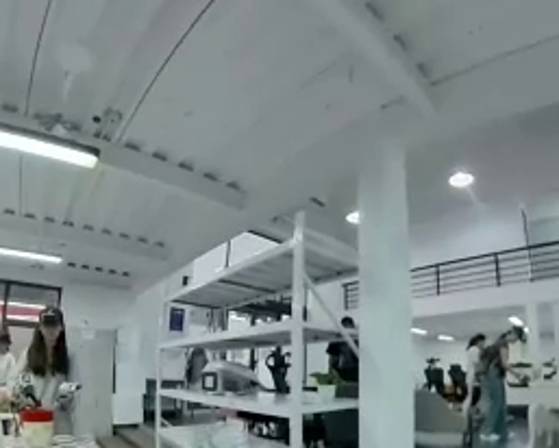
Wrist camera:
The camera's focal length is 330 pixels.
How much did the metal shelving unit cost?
I can't tell what the shelving unit cost from a photo.
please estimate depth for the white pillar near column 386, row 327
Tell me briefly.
The white pillar near column 386, row 327 is at a depth of 163 cm.
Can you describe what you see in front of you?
I see a bright indoor workspace with a high white ceiling, shelves holding various items, a thick column, a railing higher up, and several people standing around.
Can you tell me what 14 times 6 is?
14 times 6 is 84.
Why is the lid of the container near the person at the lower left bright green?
The lid of that container is actually red, not green.
